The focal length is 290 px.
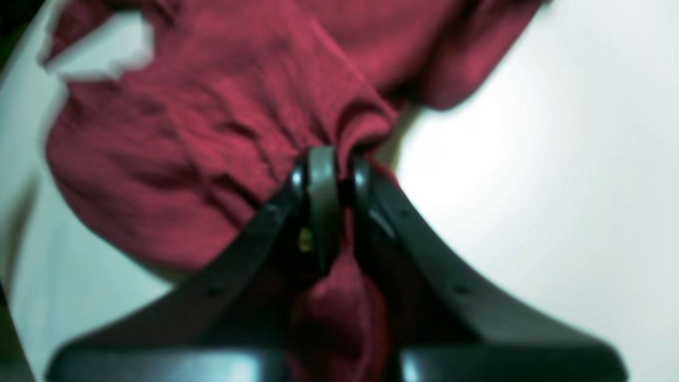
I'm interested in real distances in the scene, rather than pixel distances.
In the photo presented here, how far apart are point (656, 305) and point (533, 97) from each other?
9.2 cm

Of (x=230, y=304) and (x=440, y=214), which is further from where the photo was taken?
(x=440, y=214)

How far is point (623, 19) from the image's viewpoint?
12.6cm

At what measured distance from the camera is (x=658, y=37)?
12.0cm

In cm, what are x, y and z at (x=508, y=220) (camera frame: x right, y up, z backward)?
(7.2, -1.2, -12.3)

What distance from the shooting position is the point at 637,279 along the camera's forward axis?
0.106 m

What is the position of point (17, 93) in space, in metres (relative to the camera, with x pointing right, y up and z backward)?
(-0.325, 0.099, -0.286)

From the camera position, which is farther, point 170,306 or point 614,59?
point 614,59

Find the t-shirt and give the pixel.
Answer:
(186,132)

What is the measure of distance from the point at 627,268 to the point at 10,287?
37.6 centimetres

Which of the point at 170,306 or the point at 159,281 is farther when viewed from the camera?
the point at 159,281

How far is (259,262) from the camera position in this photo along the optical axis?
68 mm

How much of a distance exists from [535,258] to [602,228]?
0.089 ft

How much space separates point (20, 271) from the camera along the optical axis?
0.710ft

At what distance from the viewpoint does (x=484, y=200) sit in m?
0.128

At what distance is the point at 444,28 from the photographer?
5.33 inches

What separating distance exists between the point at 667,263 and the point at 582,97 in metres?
0.072

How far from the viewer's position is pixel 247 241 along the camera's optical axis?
0.076 metres
